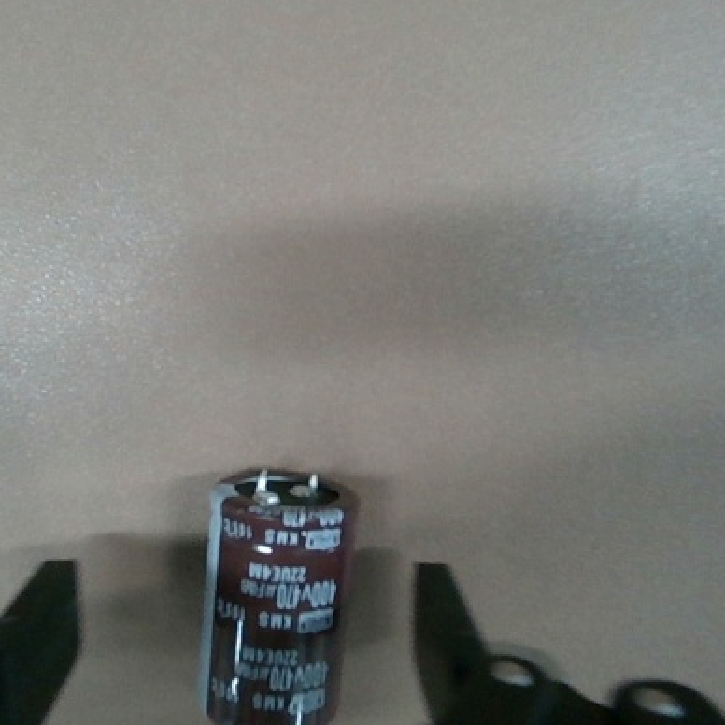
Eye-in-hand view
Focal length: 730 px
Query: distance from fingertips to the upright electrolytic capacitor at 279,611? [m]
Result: approx. 0.03 meters
